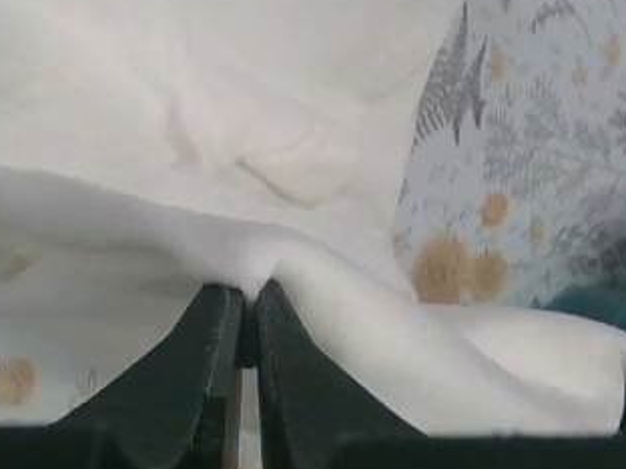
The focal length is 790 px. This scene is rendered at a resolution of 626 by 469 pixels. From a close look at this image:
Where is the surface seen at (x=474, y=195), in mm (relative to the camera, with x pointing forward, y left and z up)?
(449, -90, 22)

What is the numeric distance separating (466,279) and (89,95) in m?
0.251

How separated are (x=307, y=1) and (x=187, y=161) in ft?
0.321

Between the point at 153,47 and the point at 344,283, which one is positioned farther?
the point at 153,47

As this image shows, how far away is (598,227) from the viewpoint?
535 millimetres

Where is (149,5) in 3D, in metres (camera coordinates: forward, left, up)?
(0.300, 0.064, 0.090)

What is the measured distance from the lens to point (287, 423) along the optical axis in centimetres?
8.0

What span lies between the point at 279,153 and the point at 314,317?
193 millimetres

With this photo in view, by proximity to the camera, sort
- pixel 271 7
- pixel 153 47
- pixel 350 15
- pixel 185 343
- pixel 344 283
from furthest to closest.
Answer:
pixel 350 15 → pixel 271 7 → pixel 153 47 → pixel 344 283 → pixel 185 343

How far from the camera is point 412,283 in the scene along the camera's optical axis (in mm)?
426

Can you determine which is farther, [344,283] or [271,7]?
[271,7]

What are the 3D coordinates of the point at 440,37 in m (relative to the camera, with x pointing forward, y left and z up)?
(0.399, -0.064, 0.100)

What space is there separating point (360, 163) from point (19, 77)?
16.5 centimetres

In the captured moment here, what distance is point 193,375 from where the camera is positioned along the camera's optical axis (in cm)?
9.4

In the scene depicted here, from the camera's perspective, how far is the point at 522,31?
1.492 feet

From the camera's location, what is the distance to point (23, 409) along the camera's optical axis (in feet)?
0.975

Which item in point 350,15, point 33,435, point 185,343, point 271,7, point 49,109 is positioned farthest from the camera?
point 350,15

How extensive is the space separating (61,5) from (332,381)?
224 mm

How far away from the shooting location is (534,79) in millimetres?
468

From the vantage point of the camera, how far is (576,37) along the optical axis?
0.489 metres

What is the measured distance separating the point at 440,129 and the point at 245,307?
0.312 meters

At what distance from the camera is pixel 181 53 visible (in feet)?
1.010

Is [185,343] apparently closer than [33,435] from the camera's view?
No
